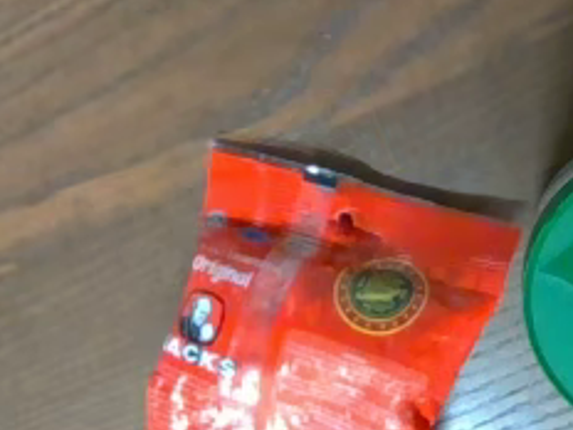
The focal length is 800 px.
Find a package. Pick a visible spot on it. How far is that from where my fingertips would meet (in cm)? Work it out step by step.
Where the fingertips would meet: at (361, 429), depth ≈ 9.5 cm
Package: at (347, 275), depth ≈ 25.8 cm
Ahead = object depth - fingertip depth = 25.8 - 9.5 = 16.3 cm
Right of the fingertips ≈ -0.5 cm
Down from the fingertips ≈ 1.0 cm
Distance = √(ahead² + right² + down²) = √(16.3² + (-0.5)² + 1.0²) = 16.3 cm
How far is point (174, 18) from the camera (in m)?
0.296
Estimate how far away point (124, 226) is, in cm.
30.4
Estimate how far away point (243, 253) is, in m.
0.270
